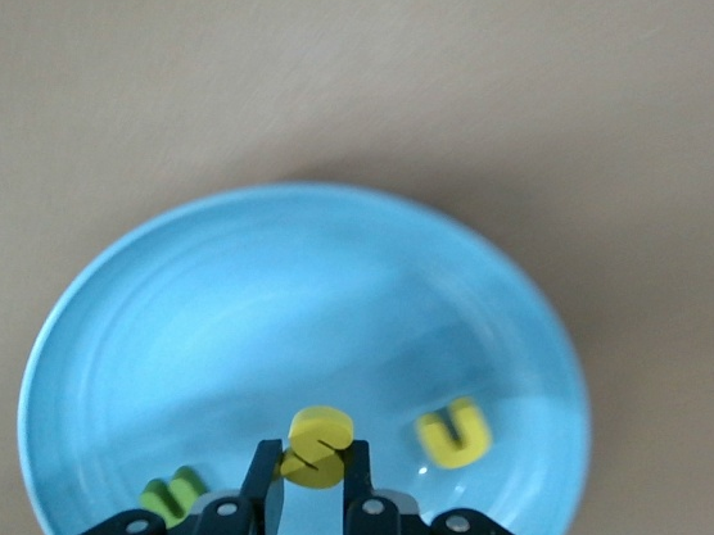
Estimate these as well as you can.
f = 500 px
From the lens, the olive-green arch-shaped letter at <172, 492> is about 19.1 centimetres away.
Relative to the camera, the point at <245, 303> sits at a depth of 17.8 centimetres.
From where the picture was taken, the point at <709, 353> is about 19.6 centimetres away.
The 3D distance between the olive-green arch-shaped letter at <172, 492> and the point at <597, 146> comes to 20.5 centimetres.
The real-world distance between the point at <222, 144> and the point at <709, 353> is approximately 20.0 centimetres.
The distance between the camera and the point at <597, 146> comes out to 17.6 centimetres.
